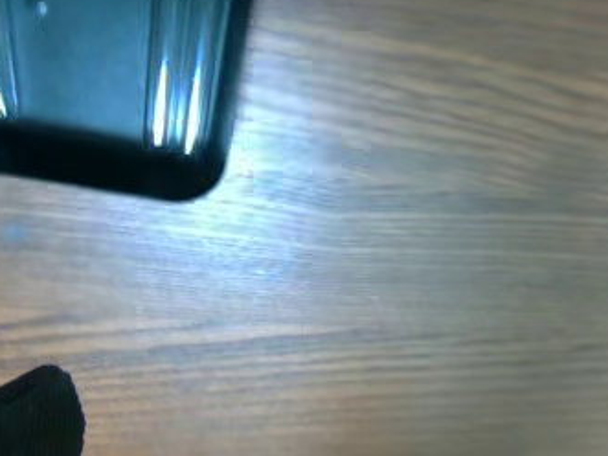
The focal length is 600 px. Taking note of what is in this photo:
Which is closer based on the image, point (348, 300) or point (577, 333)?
point (348, 300)

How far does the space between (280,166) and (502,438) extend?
0.24 meters

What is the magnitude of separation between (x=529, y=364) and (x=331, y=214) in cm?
16.9

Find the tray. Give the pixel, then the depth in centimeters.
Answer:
(151, 160), 29.7 centimeters

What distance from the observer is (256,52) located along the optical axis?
0.28 m

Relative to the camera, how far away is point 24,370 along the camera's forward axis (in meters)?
0.34

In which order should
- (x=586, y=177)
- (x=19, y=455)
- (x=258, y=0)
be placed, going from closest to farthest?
(x=19, y=455), (x=258, y=0), (x=586, y=177)

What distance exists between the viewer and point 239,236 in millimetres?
320

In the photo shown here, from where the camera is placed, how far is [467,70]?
11.61 inches

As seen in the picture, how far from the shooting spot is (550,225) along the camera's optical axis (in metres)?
0.33

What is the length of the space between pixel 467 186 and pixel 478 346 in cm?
10.7

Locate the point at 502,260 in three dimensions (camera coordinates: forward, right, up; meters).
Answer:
(0.340, 0.116, -0.019)

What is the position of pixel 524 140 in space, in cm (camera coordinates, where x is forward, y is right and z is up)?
(31.2, 11.9, 4.7)

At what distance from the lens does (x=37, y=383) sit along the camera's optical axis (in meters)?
0.10

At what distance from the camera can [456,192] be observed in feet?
1.05

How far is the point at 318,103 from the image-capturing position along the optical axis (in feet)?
0.97

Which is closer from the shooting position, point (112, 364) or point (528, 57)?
point (528, 57)

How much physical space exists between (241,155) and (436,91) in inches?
4.04
